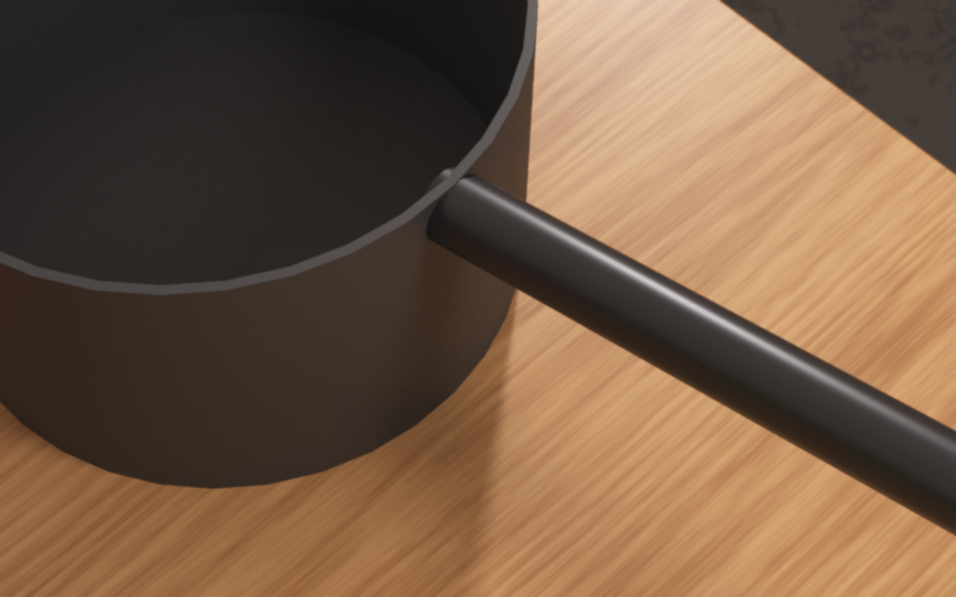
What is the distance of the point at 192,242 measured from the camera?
673 mm

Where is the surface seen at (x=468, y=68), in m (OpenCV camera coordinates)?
(-0.003, -0.079, 0.689)

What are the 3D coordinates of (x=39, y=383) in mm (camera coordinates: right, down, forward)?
(-129, 25, 595)

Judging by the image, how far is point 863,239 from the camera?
675 mm

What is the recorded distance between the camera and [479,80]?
685mm

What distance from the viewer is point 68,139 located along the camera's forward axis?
0.70 metres

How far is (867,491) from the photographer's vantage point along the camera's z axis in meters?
0.62

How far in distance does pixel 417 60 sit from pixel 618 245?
0.10m

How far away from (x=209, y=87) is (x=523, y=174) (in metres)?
0.15

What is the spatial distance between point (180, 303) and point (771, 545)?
0.658ft

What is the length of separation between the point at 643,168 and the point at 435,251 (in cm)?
14.7

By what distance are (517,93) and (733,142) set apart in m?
0.15

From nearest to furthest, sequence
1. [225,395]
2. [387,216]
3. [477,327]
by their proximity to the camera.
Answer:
[225,395] < [477,327] < [387,216]

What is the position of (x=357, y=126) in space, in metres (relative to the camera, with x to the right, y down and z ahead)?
(-0.042, -0.060, 0.699)

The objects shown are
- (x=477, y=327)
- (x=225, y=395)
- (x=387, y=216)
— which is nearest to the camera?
(x=225, y=395)

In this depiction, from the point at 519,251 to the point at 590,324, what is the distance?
2.8 cm

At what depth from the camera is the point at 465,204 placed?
1.782 feet

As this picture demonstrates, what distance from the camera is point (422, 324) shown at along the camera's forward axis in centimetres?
59.2

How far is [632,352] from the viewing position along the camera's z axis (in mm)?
520

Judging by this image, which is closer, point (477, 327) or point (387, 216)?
point (477, 327)

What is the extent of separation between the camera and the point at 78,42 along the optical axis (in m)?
0.71
